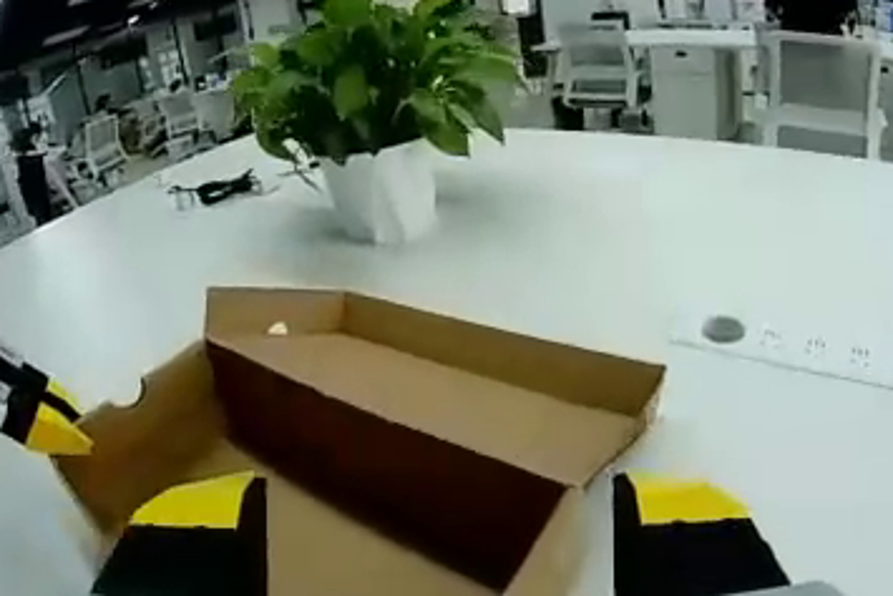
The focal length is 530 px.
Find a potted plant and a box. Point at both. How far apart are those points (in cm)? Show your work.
Potted plant: pixel (426, 91), depth ≈ 60.3 cm
Box: pixel (426, 446), depth ≈ 25.2 cm
Offset across the image ≈ 28.1 cm
Depth offset = 60.3 - 25.2 = 35.1 cm
Straight-line distance = sqrt(offset across the image^2 + depth offset^2) = sqrt(28.1^2 + 35.1^2) = 45.0 cm
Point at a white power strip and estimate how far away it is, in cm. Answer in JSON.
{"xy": [801, 350], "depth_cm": 35.6}
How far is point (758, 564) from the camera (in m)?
0.062
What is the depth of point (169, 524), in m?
0.073
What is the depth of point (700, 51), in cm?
257.1
